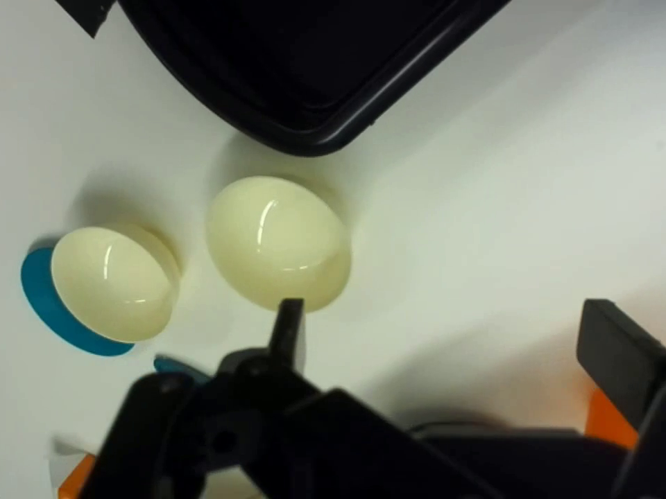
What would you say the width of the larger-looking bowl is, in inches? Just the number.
3.1
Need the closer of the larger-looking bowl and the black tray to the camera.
black tray
